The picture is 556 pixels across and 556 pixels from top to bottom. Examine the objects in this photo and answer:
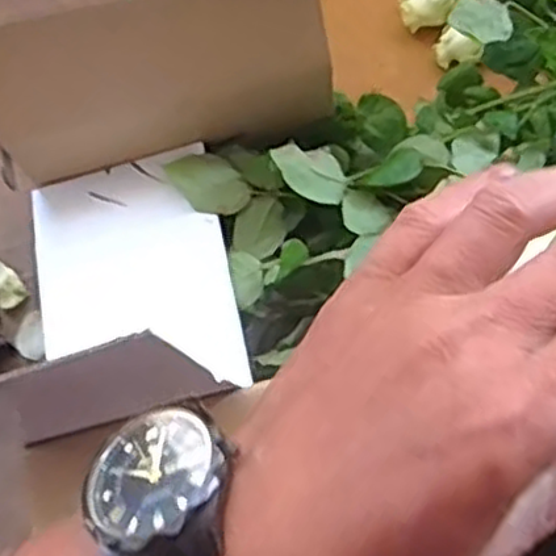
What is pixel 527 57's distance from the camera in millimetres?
582

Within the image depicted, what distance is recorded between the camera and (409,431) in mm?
216

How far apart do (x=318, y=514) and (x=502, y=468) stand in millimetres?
47

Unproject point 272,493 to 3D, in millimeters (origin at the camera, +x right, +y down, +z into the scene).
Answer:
(-1, 54, 230)

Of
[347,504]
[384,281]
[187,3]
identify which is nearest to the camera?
[347,504]

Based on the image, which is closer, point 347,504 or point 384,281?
point 347,504

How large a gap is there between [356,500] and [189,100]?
35.7 centimetres

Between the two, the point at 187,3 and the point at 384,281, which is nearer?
the point at 384,281

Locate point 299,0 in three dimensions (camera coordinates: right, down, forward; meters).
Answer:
(0.012, -0.167, 0.490)

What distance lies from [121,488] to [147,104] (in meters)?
0.33

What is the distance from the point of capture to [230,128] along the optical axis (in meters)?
0.56

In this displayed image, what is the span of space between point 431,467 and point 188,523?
62 mm

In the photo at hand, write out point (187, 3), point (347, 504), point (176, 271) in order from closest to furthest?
point (347, 504) → point (187, 3) → point (176, 271)

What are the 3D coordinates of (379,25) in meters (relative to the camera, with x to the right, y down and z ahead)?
(0.087, -0.217, 0.702)

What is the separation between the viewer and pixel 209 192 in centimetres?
55.5

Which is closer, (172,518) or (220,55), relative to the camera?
(172,518)

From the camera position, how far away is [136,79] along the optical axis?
1.662 feet

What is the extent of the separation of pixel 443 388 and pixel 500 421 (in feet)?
0.05

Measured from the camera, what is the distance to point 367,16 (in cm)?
70.5

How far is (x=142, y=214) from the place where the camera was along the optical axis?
1.816 ft

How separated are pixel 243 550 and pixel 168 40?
13.48 inches

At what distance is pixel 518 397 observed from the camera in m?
0.21

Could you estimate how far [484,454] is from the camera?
0.21 m
